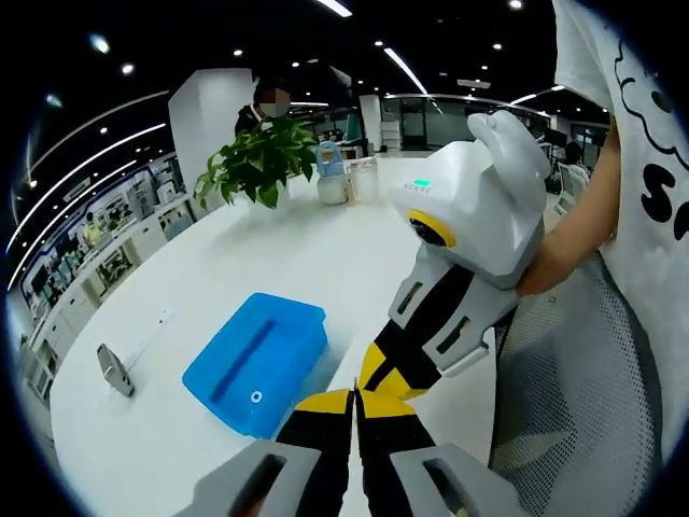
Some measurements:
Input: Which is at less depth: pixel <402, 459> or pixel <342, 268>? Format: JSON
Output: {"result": "pixel <402, 459>"}
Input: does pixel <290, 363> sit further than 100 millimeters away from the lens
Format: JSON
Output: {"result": true}
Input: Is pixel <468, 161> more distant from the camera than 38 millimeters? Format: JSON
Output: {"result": true}
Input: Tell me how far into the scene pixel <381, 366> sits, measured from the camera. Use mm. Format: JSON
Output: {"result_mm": 154}
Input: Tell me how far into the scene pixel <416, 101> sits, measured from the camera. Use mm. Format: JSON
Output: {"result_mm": 4329}
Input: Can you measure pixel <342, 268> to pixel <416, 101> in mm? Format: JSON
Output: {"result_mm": 6131}
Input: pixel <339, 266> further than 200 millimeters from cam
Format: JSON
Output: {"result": true}
